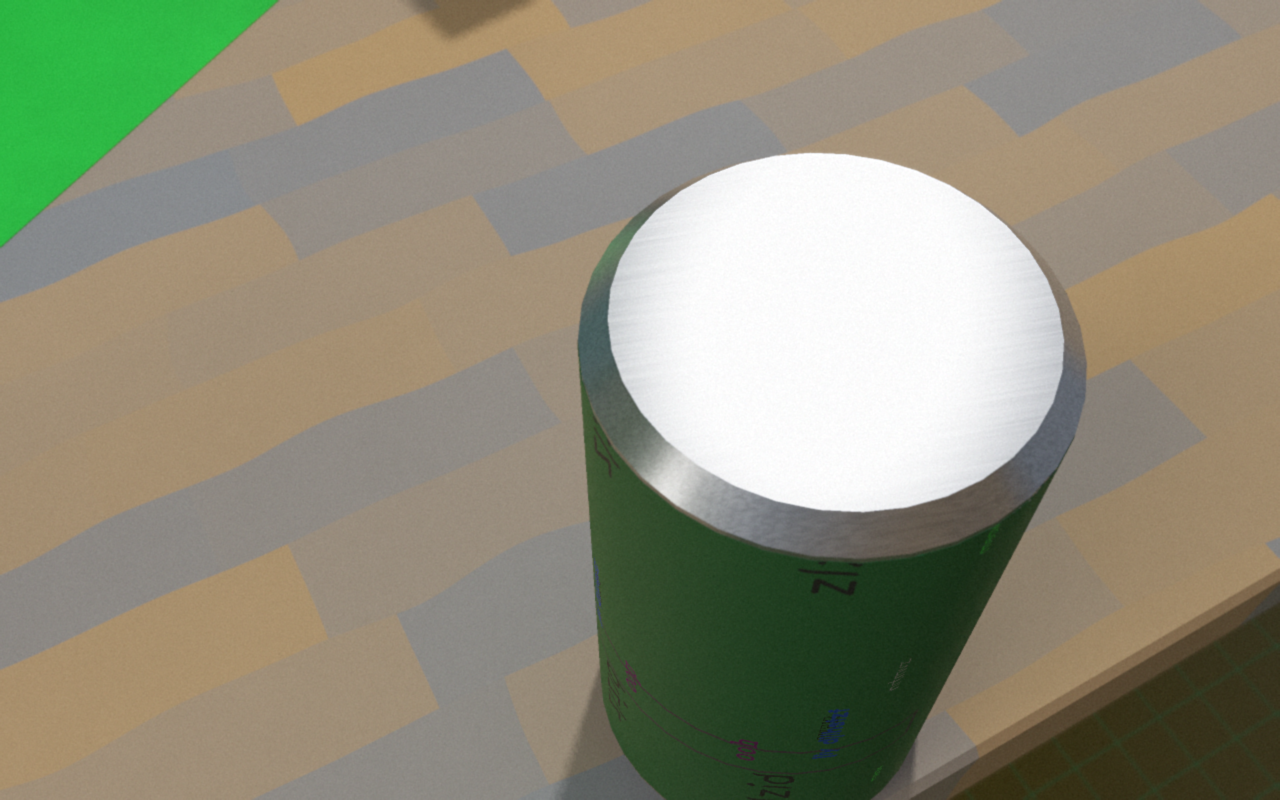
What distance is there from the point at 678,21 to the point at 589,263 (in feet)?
0.330

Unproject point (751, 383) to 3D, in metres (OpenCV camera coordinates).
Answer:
(0.014, -0.002, 0.153)

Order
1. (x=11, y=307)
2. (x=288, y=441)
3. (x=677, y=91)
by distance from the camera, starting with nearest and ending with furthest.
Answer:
1. (x=288, y=441)
2. (x=11, y=307)
3. (x=677, y=91)

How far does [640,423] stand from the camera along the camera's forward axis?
151 millimetres

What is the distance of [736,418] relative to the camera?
0.150 meters

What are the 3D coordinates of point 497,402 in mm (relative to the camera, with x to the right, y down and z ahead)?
(-34, 1, 300)

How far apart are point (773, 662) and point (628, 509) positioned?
0.102 feet

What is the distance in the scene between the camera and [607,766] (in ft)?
0.819

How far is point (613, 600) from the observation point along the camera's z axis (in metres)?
0.193

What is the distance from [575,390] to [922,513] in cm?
16.6

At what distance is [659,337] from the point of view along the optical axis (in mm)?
157

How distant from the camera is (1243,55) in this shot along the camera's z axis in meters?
0.371

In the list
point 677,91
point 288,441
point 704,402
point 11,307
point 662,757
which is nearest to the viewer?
point 704,402

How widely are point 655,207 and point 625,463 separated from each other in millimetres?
40

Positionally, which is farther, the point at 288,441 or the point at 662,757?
the point at 288,441

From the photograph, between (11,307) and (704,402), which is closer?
(704,402)

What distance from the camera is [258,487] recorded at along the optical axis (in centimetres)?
28.7

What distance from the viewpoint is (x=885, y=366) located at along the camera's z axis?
0.508 ft

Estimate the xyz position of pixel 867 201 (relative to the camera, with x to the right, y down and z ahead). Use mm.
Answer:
(31, -27, 171)

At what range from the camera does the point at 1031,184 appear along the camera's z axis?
341 mm

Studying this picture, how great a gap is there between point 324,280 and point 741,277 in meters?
0.186

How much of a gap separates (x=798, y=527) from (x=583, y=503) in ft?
0.472
